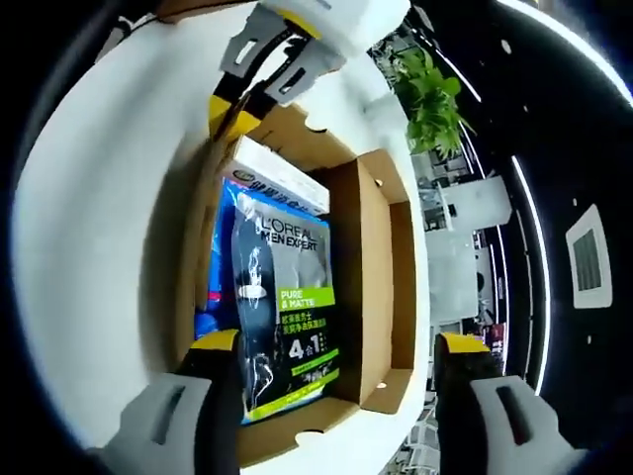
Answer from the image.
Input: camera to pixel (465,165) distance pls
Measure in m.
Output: 4.376 m
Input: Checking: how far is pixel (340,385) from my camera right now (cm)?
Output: 18.2 cm
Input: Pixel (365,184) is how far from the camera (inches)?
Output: 10.3 in
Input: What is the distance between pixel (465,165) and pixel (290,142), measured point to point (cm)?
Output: 577.8 cm
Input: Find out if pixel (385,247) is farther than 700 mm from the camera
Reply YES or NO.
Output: NO
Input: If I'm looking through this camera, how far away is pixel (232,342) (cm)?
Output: 8.8 cm
